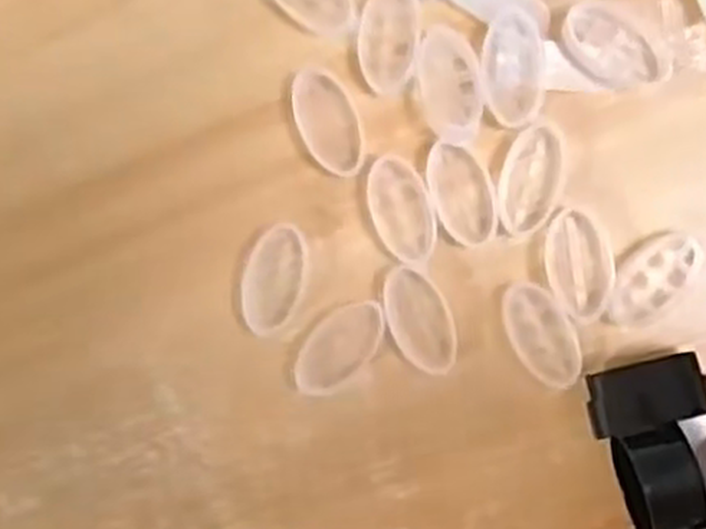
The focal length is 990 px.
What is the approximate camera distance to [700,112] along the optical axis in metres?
0.279

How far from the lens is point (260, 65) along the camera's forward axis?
296mm

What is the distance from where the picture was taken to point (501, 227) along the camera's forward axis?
281 mm

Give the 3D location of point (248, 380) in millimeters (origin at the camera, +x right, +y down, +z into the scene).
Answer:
(-31, 34, 294)

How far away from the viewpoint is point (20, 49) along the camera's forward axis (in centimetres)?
30.1

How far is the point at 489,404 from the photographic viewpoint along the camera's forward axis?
0.289 meters

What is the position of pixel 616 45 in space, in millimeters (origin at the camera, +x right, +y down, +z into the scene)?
(75, -62, 280)

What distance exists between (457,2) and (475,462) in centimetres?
13.4

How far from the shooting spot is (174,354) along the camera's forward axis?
297 mm

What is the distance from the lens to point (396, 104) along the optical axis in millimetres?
289

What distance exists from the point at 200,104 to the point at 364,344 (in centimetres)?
8.7

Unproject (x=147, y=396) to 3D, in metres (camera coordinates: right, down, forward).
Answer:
(-0.061, 0.040, 0.298)

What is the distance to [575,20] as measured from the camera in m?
0.279

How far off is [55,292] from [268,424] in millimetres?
76

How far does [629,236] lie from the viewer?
283 millimetres

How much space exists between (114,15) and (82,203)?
57mm

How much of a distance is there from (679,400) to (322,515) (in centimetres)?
10.8

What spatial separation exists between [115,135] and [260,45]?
51mm
